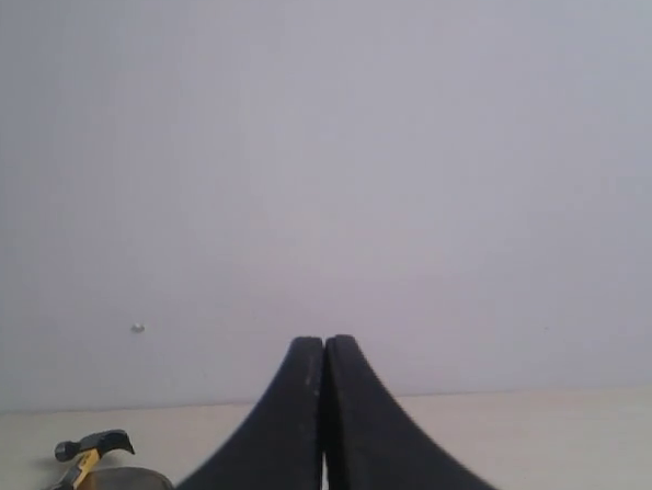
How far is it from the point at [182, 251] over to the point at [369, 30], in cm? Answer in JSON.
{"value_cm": 37.9}
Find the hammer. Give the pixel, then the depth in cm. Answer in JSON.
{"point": [92, 448], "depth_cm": 64.9}
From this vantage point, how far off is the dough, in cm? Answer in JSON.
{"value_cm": null}
